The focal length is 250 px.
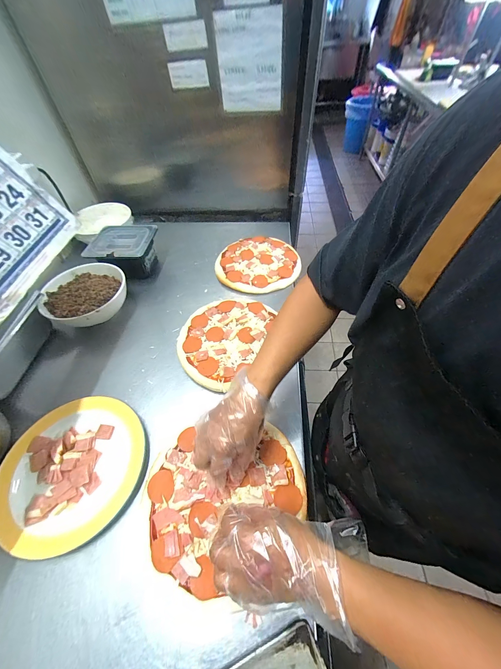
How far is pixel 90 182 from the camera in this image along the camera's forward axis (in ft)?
3.06

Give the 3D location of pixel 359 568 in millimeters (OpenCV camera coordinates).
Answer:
(113, 242, 255)

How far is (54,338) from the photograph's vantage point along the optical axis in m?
0.65

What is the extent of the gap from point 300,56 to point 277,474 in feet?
3.84

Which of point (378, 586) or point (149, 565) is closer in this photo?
point (378, 586)

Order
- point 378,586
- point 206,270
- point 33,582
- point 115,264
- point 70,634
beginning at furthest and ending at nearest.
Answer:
point 206,270 → point 115,264 → point 33,582 → point 70,634 → point 378,586

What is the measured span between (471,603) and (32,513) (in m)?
0.58

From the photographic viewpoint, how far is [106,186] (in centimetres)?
97.9

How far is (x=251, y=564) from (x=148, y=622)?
207mm

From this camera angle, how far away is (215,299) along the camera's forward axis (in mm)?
693

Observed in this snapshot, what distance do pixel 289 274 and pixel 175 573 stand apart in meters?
0.68

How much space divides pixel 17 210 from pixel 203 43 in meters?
0.70

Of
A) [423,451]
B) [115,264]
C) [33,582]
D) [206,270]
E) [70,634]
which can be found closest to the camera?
[423,451]

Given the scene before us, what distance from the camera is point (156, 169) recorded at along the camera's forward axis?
3.383ft

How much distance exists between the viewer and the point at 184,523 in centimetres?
38.0

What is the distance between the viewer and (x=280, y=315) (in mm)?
395

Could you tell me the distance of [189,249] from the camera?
2.805 ft

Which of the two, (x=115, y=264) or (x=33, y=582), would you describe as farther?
(x=115, y=264)

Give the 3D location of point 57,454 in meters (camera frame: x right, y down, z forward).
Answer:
(-0.340, 0.213, 0.445)

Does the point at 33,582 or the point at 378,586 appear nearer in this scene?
the point at 378,586

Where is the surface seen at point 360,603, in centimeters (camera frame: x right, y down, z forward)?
(10.4, 25.4, 23.3)

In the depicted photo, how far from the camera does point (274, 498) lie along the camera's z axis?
1.290ft

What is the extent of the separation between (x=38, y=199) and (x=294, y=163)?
817mm
